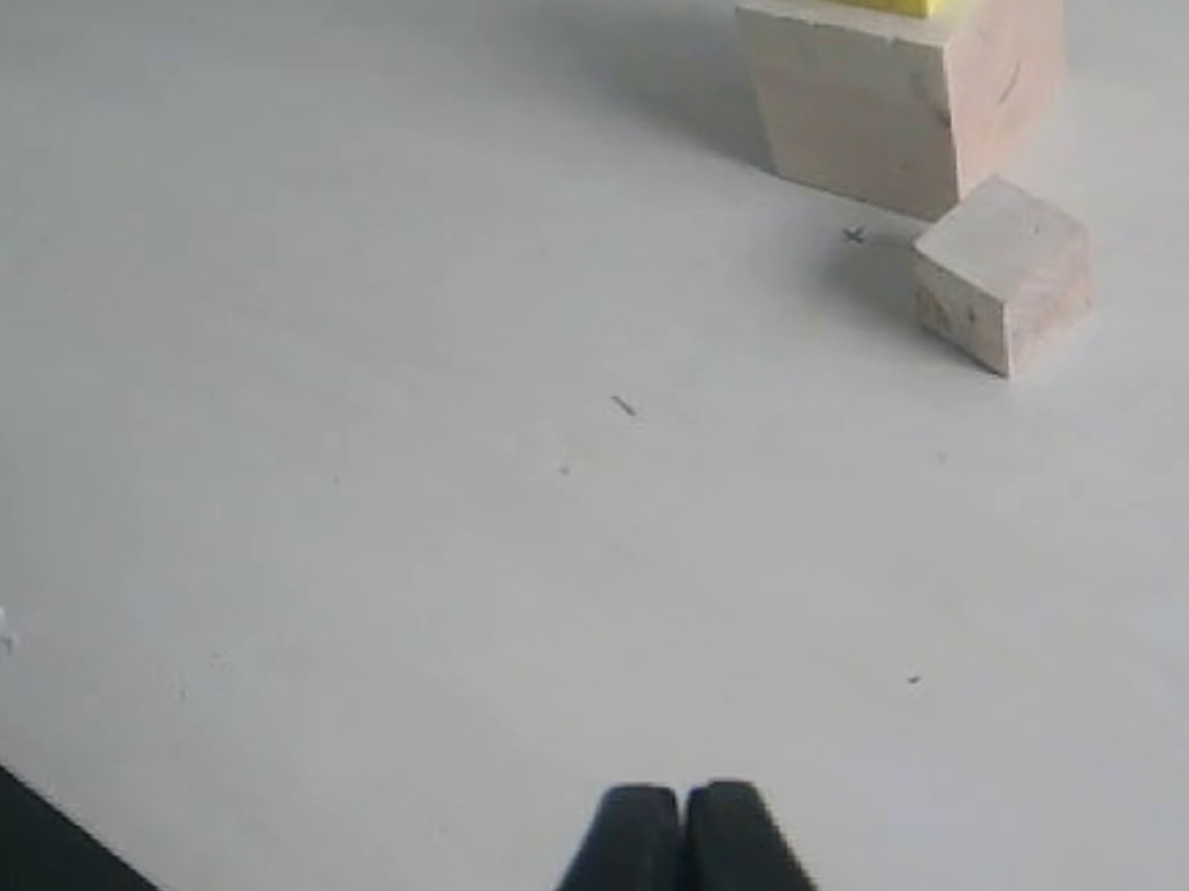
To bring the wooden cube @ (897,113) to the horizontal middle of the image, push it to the left.
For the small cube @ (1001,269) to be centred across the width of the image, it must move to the left.
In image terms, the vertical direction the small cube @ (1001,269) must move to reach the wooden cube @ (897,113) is up.
